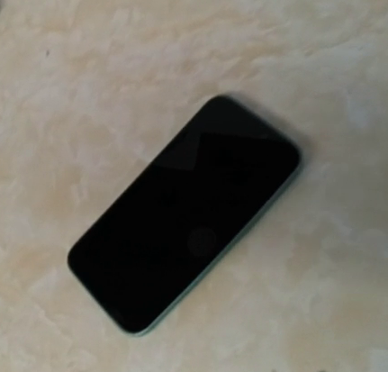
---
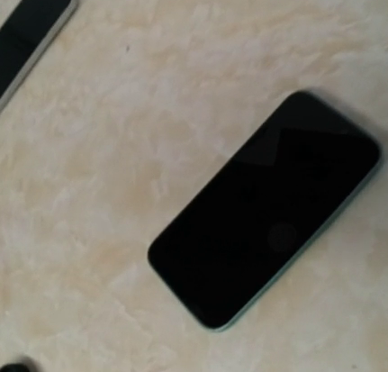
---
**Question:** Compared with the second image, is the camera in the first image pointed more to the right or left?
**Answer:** Right

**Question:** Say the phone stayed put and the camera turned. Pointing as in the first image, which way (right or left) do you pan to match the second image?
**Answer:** Left

